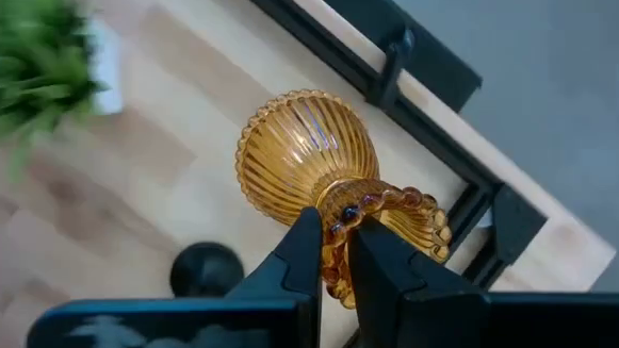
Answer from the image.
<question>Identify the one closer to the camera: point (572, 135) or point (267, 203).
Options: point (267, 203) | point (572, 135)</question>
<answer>point (267, 203)</answer>
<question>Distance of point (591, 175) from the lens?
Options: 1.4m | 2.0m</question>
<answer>1.4m</answer>
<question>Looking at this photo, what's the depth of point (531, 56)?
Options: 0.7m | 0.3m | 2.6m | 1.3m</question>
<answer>1.3m</answer>
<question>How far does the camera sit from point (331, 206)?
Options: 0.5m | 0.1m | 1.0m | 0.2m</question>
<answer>0.1m</answer>
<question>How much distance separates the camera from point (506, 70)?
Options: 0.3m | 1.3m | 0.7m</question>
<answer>1.3m</answer>
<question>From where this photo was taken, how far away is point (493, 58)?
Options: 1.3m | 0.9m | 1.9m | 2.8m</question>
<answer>1.3m</answer>
